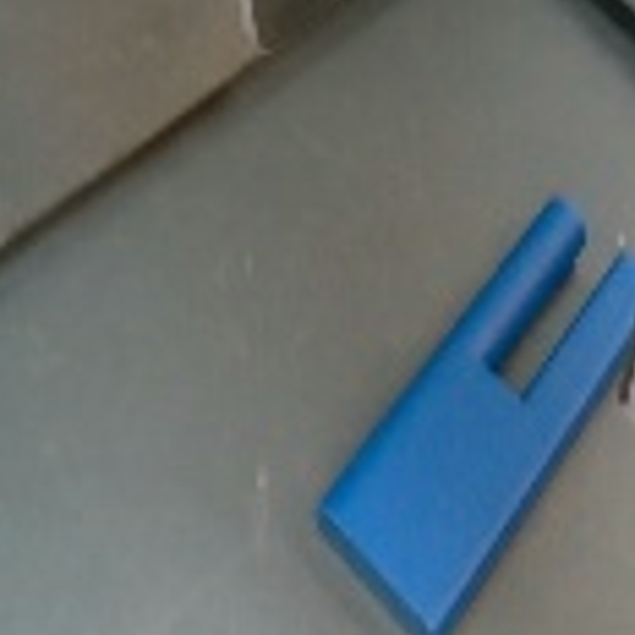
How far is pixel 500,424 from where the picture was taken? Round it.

Looks like 0.21 m.

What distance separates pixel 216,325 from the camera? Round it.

Estimated at 0.25 m.

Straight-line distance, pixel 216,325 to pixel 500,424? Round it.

Best guess: 0.08 m.

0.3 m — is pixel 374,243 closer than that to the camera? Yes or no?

yes

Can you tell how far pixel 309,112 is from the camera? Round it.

It's about 0.28 m away.

